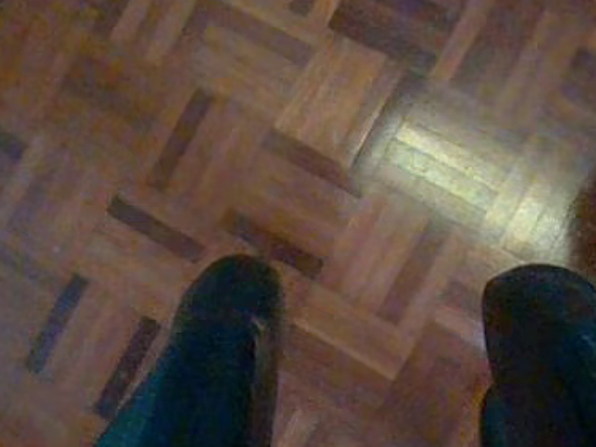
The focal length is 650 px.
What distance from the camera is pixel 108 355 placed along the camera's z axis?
70.7 centimetres

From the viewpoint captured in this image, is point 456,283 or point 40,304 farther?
point 40,304

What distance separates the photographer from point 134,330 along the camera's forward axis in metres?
0.704

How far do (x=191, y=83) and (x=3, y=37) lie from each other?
23.7 cm

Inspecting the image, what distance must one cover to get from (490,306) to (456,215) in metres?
0.556

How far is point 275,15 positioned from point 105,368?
42.2cm

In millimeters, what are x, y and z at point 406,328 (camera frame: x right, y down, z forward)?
(110, 106, 645)

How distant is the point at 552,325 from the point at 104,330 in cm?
68.4

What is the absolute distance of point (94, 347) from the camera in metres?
0.712

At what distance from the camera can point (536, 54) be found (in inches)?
25.32

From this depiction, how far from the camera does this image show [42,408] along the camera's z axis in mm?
718

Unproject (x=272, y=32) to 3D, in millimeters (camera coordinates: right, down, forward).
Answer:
(-26, -204, 703)

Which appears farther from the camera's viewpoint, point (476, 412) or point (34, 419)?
point (34, 419)

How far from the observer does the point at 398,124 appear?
0.666 metres

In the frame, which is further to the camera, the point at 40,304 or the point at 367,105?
the point at 40,304

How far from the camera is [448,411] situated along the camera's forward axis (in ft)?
2.063

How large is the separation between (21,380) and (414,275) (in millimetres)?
448

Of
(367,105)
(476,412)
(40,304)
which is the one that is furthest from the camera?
(40,304)

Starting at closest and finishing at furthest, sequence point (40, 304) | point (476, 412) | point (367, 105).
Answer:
point (476, 412) → point (367, 105) → point (40, 304)

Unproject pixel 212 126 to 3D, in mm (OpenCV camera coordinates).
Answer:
(-91, -104, 708)

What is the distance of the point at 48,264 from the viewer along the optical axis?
73.3 cm

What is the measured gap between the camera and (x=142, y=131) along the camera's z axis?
0.724 m

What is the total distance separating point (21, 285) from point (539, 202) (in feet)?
1.858
